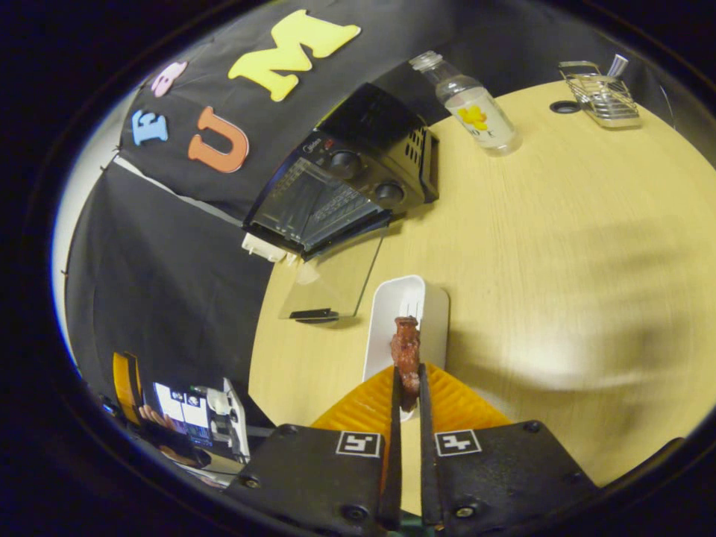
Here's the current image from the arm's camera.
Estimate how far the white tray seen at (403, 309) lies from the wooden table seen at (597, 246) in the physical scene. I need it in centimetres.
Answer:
21.8 cm
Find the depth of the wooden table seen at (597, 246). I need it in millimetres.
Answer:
125 mm
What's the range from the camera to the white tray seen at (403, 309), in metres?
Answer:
0.267 m
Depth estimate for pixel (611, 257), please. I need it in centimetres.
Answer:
11.1 cm
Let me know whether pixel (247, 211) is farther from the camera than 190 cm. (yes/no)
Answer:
no
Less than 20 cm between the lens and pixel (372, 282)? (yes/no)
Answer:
no
